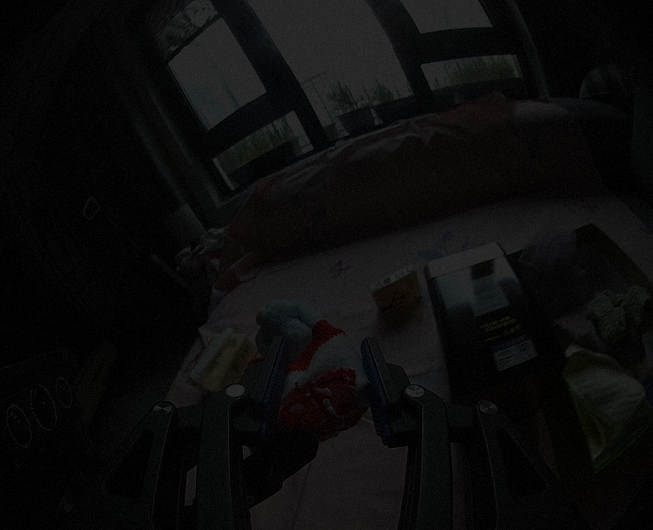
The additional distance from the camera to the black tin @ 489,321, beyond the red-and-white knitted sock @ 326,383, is 5.9 cm.
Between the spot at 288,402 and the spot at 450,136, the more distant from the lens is the spot at 450,136.
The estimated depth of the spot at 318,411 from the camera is 8.8 cm.
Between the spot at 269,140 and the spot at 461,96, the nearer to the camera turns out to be the spot at 461,96.
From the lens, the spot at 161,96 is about 92.9 cm away.
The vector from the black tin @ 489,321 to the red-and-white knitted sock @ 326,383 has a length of 13.4 cm.
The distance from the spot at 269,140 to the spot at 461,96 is 105.4 cm.
